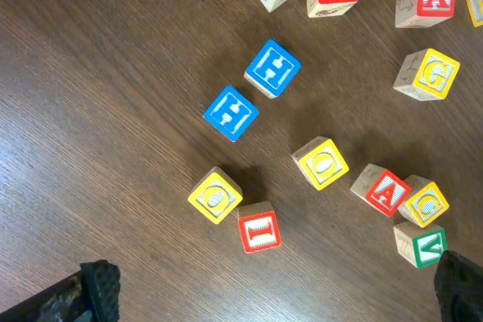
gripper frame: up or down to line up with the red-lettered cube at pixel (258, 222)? down
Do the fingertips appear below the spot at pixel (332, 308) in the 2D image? no
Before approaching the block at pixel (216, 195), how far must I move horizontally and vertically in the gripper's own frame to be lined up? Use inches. left by 1.5in and down by 1.9in
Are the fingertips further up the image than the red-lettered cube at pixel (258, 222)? no
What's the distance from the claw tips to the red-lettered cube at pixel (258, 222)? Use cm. 14.1cm
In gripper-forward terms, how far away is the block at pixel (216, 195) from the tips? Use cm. 12.6cm
